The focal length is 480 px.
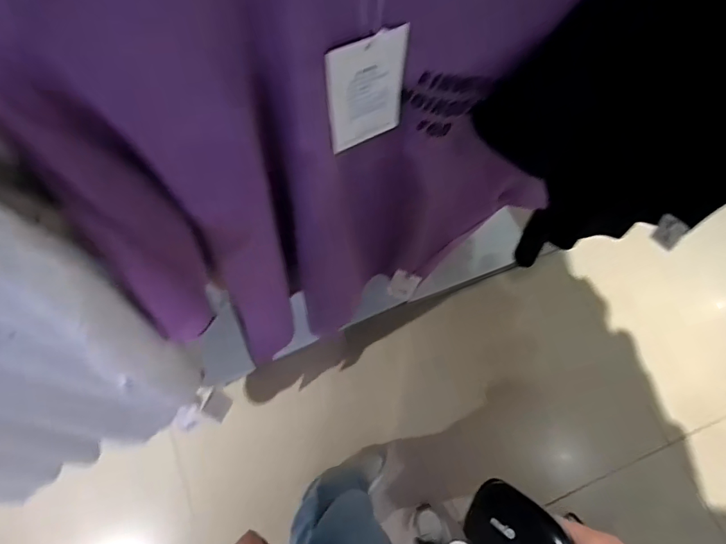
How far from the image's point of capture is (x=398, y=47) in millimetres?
373

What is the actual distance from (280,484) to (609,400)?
3.299 ft

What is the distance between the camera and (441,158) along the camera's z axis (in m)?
0.53

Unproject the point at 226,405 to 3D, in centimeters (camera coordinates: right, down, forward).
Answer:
(-28.8, 28.1, 101.9)

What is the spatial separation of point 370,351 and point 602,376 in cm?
73.3

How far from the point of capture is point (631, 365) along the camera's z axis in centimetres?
141.9

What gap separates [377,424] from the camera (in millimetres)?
1325

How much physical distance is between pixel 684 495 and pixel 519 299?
0.71 metres

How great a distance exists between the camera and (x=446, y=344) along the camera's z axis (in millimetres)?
1522

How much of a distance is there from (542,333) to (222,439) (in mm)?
1000

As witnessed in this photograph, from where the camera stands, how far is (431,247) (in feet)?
2.52

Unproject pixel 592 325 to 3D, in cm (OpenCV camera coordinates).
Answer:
(70.0, 16.3, 147.4)

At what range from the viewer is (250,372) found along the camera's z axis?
1273 mm

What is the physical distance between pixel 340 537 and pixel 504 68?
1.874 ft

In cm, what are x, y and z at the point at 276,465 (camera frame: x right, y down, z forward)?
(-22.3, 49.8, 124.6)

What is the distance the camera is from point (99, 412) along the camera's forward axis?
25.25 inches

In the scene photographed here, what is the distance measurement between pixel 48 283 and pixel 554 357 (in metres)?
1.51

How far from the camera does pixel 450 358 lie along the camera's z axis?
5.022 ft

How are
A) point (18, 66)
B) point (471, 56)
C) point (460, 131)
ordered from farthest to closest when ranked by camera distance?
point (460, 131)
point (471, 56)
point (18, 66)

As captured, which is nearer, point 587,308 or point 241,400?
point 241,400

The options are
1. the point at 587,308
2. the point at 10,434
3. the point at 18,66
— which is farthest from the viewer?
the point at 587,308

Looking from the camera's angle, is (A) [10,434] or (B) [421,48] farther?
(A) [10,434]

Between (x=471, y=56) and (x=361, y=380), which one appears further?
(x=361, y=380)
